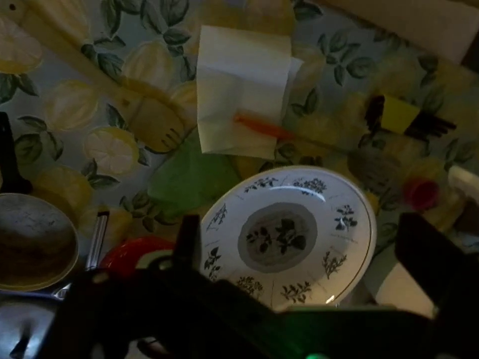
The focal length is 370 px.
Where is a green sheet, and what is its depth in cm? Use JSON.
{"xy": [192, 180], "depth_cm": 58.1}
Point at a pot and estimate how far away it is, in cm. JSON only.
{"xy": [15, 244], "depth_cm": 58.0}
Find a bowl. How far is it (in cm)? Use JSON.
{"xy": [130, 254], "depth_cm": 57.5}
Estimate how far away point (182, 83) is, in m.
0.529
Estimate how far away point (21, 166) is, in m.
0.533
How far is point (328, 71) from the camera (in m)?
0.564
